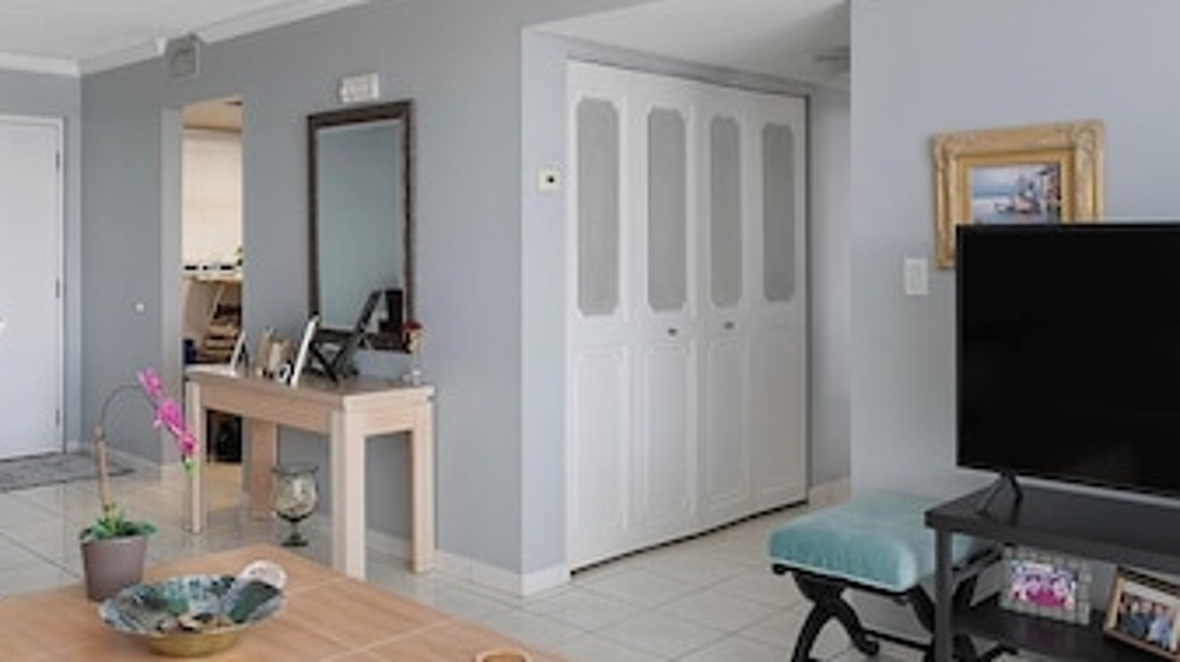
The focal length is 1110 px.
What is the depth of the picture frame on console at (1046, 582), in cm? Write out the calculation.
Opposite edges: (1002, 587), (1090, 587)
Physical size ≈ 22.4 cm
Size in pixels = 1090 - 1002 = 88 px
Distance = focal length · physical size / size in pixels = 1110 · 22.4 / 88 = 282.5 cm
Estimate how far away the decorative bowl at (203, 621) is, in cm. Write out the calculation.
Opposite edges: (100, 617), (283, 598)
Physical size ≈ 38.1 cm
Size in pixels = √((283 - 100)² + (617 - 598)²) = 184 px
Distance = focal length · physical size / size in pixels = 1110 · 38.1 / 184 = 229.8 cm
